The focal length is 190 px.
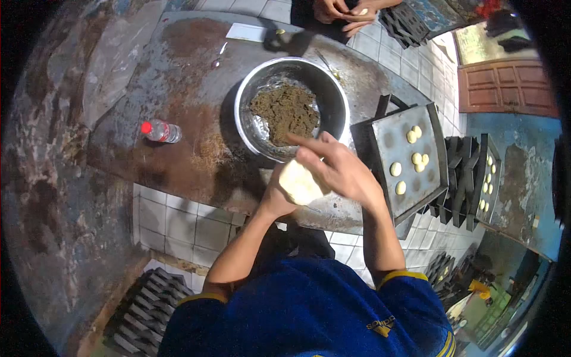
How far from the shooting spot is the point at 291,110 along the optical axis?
0.59 m

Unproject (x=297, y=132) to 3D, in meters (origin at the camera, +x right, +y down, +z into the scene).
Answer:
(0.043, -0.165, 0.613)

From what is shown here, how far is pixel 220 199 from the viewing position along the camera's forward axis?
0.65 metres

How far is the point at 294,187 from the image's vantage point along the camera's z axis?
0.30m

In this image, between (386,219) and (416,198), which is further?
(416,198)

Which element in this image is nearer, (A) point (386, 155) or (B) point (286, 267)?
(B) point (286, 267)

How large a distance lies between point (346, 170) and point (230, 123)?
0.49 metres

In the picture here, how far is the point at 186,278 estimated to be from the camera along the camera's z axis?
1.49 metres

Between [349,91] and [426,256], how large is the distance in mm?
2777

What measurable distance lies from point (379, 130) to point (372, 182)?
477 mm

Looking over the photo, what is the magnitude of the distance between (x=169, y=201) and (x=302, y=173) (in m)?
1.42

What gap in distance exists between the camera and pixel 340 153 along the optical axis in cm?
27.7

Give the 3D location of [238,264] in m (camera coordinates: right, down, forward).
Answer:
(-0.095, 0.171, 0.345)

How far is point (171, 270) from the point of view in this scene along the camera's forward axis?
1.44 m

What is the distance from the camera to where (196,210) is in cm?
136.8

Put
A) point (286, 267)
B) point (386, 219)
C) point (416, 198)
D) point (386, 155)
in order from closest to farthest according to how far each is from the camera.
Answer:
1. point (386, 219)
2. point (286, 267)
3. point (386, 155)
4. point (416, 198)

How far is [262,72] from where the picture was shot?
1.583 feet

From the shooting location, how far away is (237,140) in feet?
2.09

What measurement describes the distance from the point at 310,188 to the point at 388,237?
0.18 m

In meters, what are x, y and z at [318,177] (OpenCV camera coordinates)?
(0.052, -0.006, 0.284)

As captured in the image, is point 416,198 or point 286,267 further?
point 416,198

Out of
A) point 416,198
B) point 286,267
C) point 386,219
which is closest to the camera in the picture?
point 386,219

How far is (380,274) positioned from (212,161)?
2.023ft
